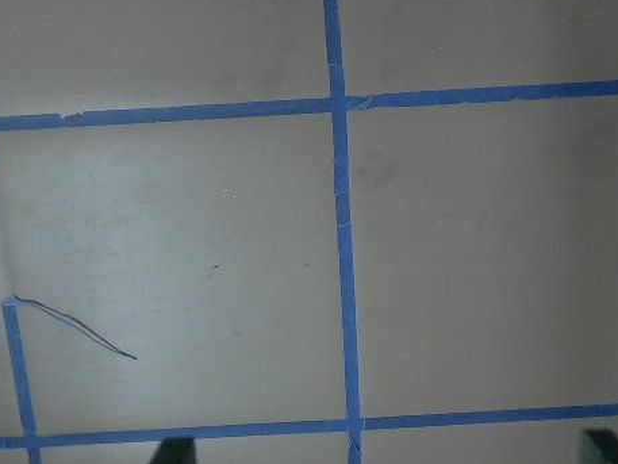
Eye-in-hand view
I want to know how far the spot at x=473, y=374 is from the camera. around 46.8 centimetres
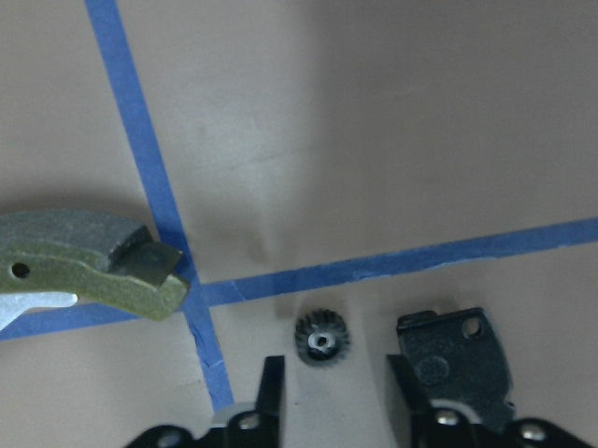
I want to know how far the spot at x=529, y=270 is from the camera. around 16.9 centimetres
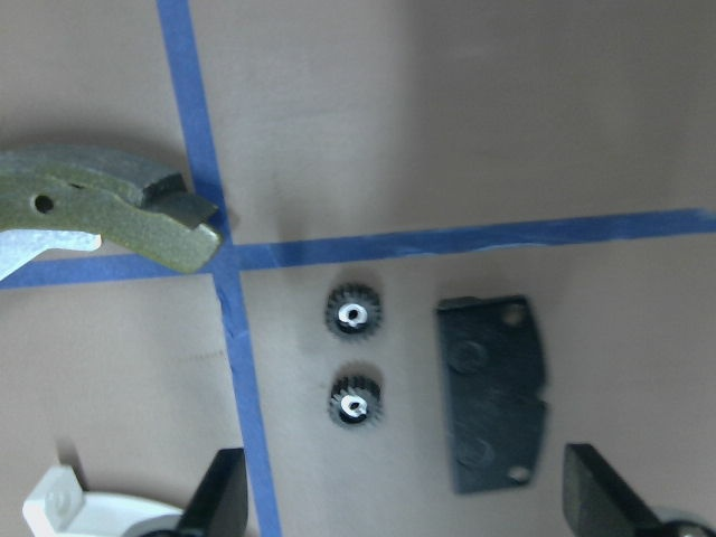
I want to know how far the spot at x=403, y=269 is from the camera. around 19.5 centimetres
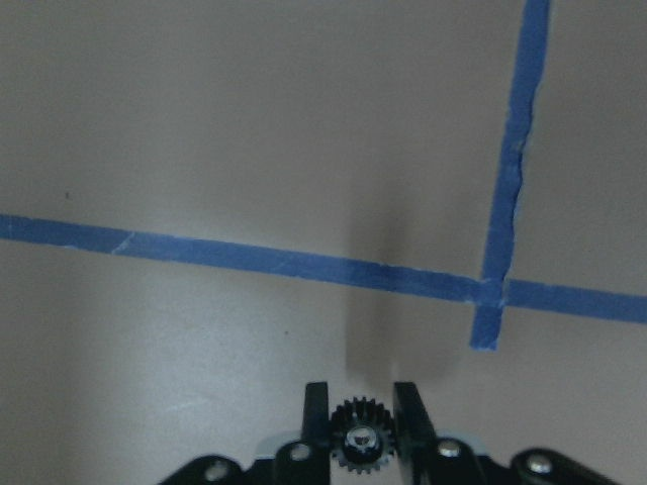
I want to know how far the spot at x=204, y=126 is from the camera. around 17.4 centimetres
